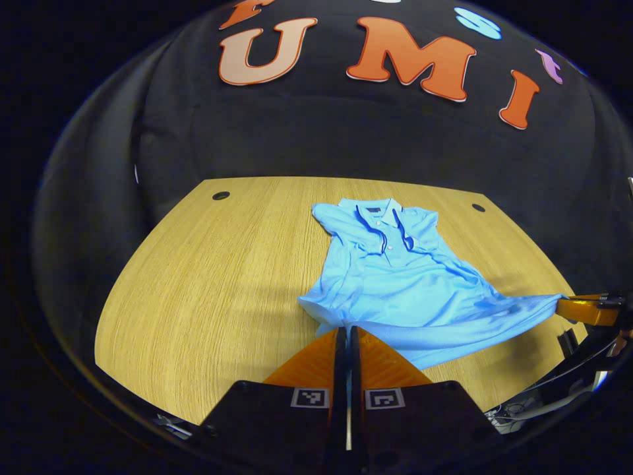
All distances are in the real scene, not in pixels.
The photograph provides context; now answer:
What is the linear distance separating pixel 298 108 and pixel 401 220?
46.2 cm

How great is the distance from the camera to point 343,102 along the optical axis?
479mm

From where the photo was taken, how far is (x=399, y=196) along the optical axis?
607 millimetres

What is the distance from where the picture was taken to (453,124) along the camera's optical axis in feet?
1.53

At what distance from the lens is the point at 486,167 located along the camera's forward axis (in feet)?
1.83

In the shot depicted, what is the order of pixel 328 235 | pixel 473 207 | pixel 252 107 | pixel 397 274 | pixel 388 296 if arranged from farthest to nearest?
pixel 473 207 > pixel 252 107 > pixel 328 235 > pixel 397 274 > pixel 388 296

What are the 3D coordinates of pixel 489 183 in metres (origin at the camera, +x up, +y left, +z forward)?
(0.257, -0.681, 0.610)

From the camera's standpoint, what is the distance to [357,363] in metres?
0.09

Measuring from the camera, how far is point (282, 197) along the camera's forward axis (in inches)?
22.95

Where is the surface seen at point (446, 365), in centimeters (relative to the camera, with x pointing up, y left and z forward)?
(-20.2, -17.0, 19.7)

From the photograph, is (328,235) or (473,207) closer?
(328,235)

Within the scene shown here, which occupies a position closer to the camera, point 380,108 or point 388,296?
point 388,296

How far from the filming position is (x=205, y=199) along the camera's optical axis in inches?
22.97

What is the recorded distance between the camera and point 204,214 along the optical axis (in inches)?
20.27

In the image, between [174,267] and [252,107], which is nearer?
[174,267]

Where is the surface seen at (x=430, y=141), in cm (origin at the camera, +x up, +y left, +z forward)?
(35.5, -35.1, 53.6)

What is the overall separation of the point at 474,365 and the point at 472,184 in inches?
29.21

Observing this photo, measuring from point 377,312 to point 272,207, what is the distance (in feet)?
1.28

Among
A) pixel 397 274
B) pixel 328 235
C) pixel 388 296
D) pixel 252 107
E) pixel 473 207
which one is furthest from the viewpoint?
pixel 473 207

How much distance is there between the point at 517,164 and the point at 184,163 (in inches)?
50.95

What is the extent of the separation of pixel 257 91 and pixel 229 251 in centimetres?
51.9

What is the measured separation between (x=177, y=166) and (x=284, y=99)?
0.47m

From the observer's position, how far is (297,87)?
0.45 meters
